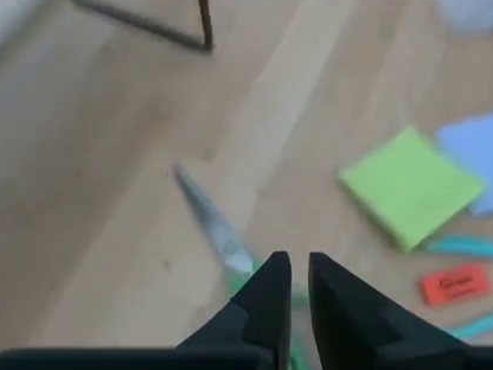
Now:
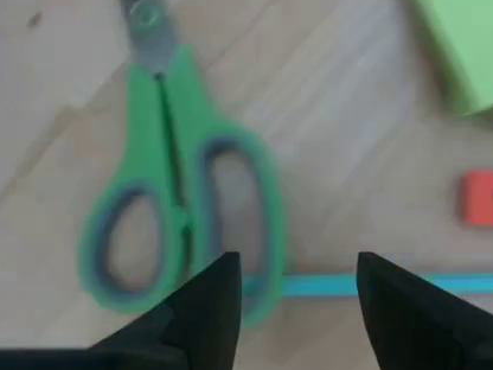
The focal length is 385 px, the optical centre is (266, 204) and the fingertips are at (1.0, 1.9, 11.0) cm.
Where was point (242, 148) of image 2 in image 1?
[303, 302]
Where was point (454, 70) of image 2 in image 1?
[392, 229]
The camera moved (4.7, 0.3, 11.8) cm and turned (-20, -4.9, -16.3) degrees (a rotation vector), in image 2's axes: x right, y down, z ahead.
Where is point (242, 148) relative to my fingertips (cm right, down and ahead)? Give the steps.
In image 1: (303, 302)
Lens distortion: small
With the camera's turn undone = (303, 302) rotated by (20, 4.9, 16.3) degrees = (325, 178)
Shift in x = 325 - 242 = 83 px
Pixels from centre = 325 - 266 = 59 px
Depth = (focal length × move right - pixels from centre × move ahead) / shift = (385 × 4.7 - 59 × 11.8) / 83 = (1809.5 - 696.2) / 83 = 1113.3 / 83 = 13.4 cm
Right of the camera = (x - centre x) × depth / focal length = (242 - 266) × 13.4 / 385 = -0.8 cm
Down from the camera = (y - centre y) × depth / focal length = (148 - 204) × 13.4 / 385 = -1.9 cm
From the fingertips = (right, down, depth) - fingertips = (-0.8, -1.9, 13.4) - (1.0, 1.9, 11.0) = (-1.8, -3.8, 2.4) cm
Between the fingers? no
